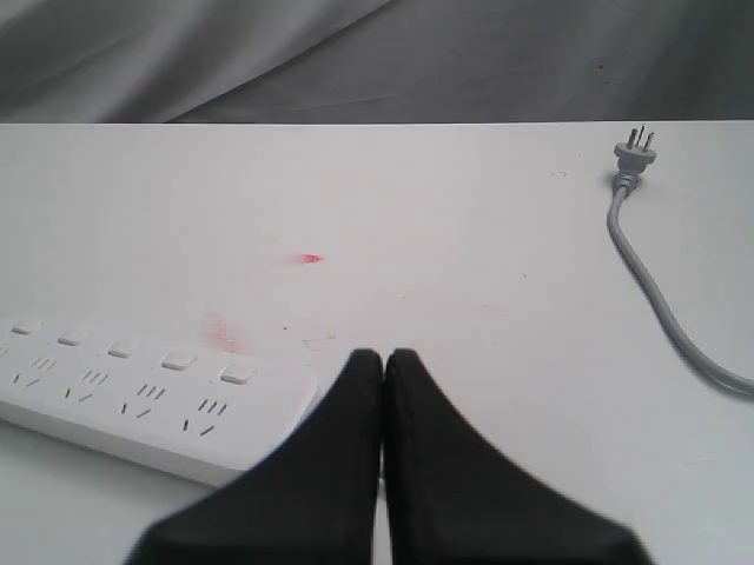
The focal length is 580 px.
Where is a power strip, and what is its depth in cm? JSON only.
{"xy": [141, 406], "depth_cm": 32.1}
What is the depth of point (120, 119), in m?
1.37
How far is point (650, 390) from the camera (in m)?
0.33
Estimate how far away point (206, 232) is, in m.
0.53
